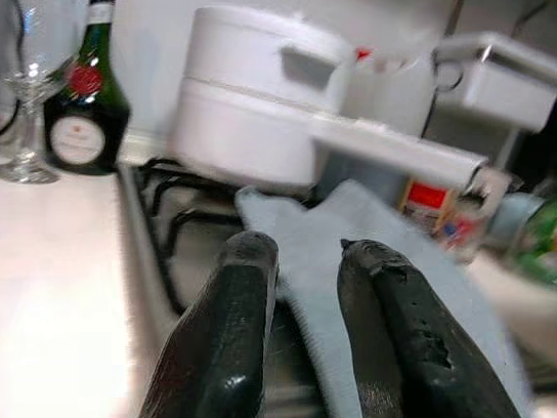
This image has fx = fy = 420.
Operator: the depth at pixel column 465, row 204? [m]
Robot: Maybe 0.545m.
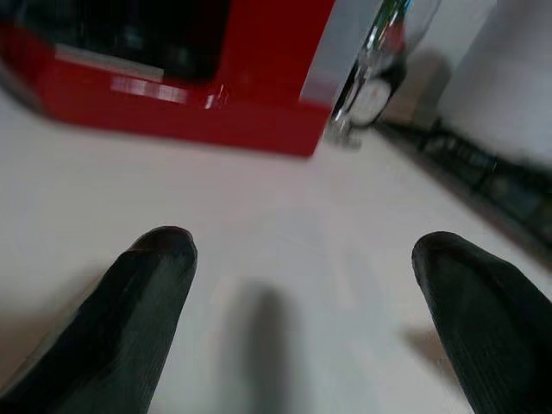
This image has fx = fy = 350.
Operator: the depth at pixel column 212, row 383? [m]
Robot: Maybe 0.125m.
